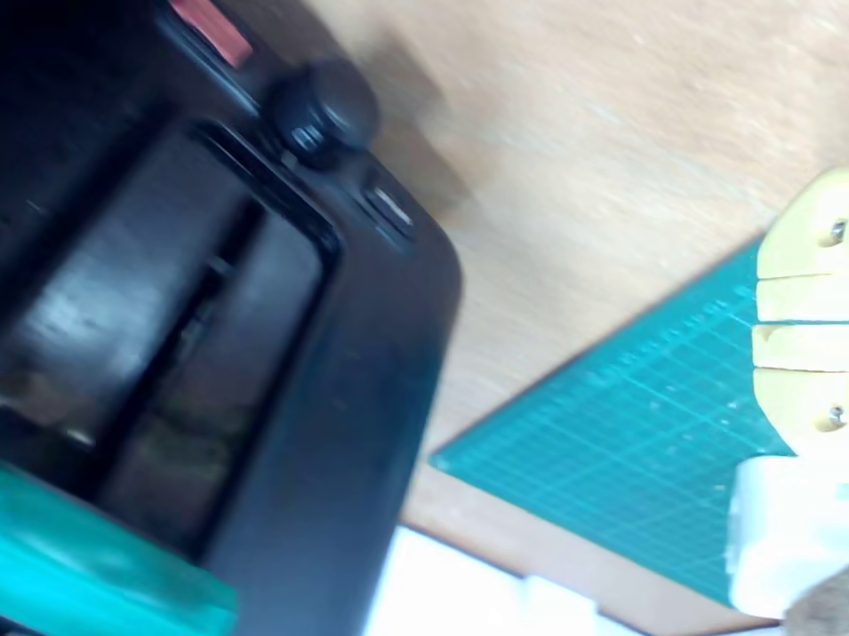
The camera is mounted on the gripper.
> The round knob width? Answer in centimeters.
3.6cm
